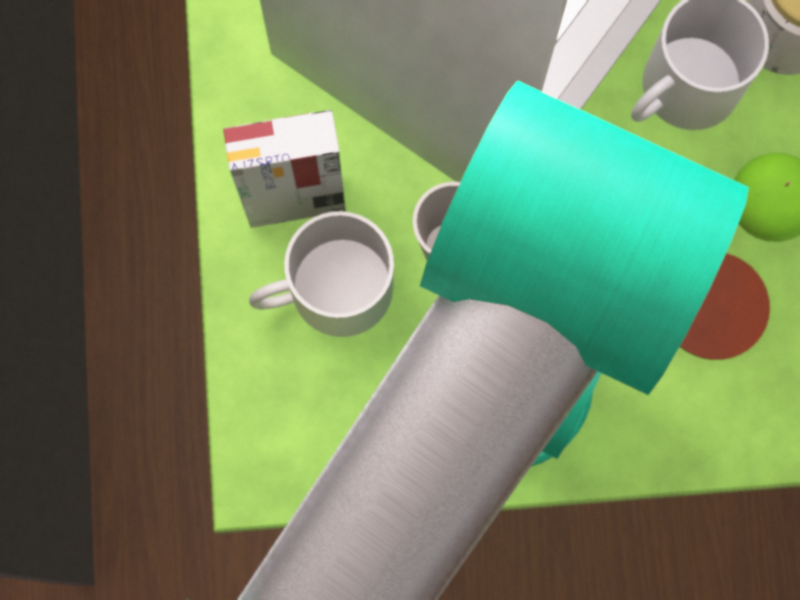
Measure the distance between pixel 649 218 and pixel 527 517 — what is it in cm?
133.8

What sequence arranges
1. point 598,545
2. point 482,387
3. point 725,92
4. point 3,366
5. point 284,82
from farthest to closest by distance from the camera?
point 598,545 > point 3,366 > point 284,82 > point 725,92 > point 482,387

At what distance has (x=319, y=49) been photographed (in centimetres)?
125.9

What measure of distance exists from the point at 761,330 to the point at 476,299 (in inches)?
27.11

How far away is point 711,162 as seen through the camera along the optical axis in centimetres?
134.6

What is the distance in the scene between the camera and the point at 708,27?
134.0 centimetres

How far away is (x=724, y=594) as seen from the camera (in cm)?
192.8

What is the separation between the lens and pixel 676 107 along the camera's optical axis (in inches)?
51.67

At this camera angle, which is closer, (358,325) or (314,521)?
(314,521)

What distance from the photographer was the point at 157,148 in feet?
6.74

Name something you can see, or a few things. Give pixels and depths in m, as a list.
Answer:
- mug (705, 58): 1.364 m

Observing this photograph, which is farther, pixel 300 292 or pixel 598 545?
pixel 598 545

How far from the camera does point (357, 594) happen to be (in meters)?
0.71

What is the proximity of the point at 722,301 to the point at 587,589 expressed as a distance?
72.1 cm

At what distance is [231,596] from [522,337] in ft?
4.37

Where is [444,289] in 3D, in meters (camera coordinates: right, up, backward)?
(0.021, 0.005, -0.689)

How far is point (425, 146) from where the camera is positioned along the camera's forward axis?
4.285ft

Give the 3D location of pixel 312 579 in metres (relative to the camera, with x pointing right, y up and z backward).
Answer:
(-0.042, -0.136, -0.718)
